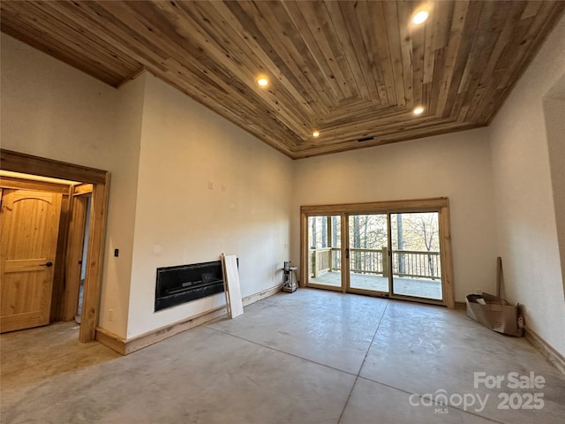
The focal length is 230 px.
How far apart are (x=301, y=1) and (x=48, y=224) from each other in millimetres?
4666

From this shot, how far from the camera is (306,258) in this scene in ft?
20.3

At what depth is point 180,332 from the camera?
3309 millimetres

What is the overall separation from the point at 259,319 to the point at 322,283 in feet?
8.78

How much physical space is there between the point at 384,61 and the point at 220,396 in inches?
155

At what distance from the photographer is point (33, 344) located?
289 cm

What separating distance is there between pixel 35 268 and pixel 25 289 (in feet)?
1.01

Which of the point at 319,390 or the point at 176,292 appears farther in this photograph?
the point at 176,292

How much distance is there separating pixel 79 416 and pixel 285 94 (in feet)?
13.3

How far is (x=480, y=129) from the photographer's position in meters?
4.53

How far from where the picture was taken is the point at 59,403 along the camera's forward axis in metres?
1.90

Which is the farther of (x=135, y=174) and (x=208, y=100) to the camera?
(x=208, y=100)

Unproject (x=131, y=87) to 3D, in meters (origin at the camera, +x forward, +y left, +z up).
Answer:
(3.19, 2.09, 1.71)

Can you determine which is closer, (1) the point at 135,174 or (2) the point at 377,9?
(2) the point at 377,9

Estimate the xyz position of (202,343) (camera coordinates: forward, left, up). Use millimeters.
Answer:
(3004, 1038, -1703)

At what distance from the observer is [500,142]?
3863mm

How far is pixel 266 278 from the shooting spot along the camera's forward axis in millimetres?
5227

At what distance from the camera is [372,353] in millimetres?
2740

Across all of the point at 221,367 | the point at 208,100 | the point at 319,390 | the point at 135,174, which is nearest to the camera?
the point at 319,390

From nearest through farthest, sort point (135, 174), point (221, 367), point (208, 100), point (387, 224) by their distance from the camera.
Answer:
point (221, 367)
point (135, 174)
point (208, 100)
point (387, 224)

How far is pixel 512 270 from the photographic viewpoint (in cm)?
367

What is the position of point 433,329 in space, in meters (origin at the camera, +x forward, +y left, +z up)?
(3.49, -2.28, -1.76)

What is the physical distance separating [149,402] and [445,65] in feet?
15.5
